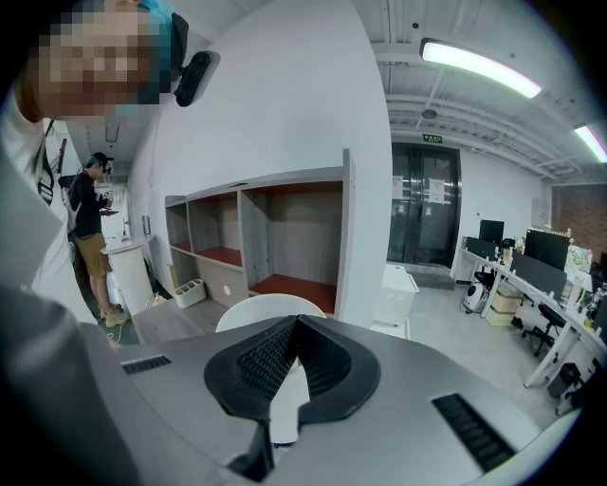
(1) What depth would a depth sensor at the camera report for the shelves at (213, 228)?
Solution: Roughly 0.61 m.
